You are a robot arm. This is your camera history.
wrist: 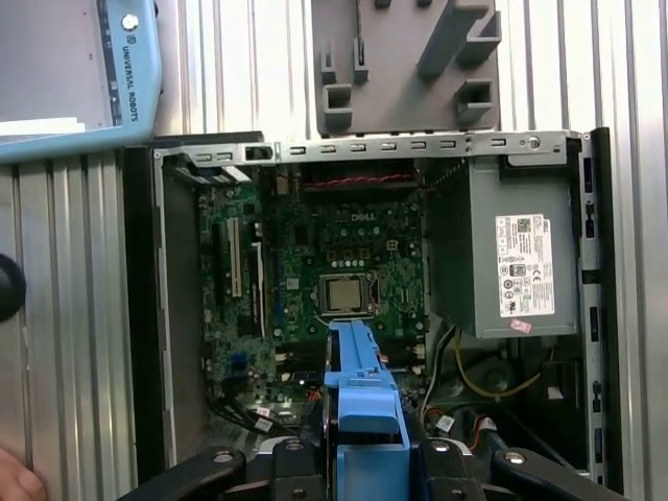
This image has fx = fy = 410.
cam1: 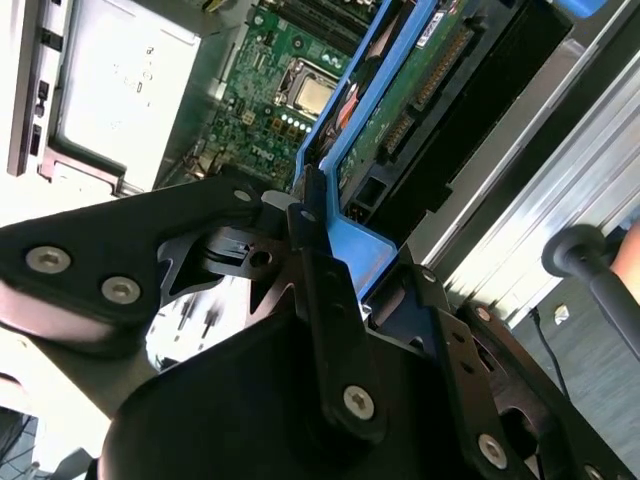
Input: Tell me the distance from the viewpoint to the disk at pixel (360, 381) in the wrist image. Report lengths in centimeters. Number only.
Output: 14.5
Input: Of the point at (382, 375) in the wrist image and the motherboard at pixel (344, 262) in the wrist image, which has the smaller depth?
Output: point at (382, 375) in the wrist image
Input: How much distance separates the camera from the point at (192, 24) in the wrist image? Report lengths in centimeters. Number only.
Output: 46.9
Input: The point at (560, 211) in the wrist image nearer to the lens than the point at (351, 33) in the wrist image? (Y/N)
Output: Y
